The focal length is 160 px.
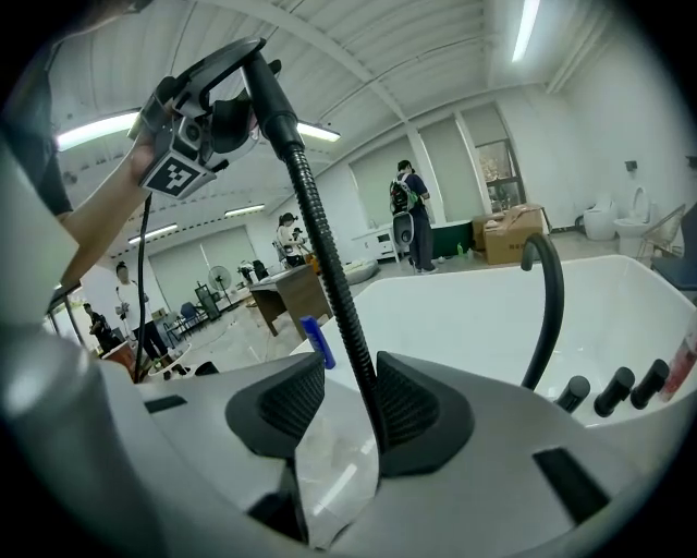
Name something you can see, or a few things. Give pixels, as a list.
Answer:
- hose [327, 263]

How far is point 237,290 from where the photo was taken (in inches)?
185.54

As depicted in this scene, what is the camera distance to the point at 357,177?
11.598ft

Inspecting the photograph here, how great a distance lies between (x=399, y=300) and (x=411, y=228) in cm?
156.1

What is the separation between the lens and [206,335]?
9.358 ft

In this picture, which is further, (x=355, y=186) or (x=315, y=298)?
(x=355, y=186)

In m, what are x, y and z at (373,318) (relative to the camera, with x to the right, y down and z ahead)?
(0.094, 0.185, 0.694)

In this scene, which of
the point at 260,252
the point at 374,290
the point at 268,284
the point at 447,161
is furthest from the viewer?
the point at 260,252

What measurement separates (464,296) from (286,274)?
136.9cm

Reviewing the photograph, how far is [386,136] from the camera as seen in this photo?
277.4 cm

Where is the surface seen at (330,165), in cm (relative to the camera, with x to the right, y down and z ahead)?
(-50.5, -270.4, 354.6)

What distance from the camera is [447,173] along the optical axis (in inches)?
102.52

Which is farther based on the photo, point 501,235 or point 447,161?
point 447,161

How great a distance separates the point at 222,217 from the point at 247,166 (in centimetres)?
252.8

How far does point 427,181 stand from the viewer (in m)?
2.802

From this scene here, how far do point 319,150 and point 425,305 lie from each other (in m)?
3.831

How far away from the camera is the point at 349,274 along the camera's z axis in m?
2.923

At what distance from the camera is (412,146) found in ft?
8.680
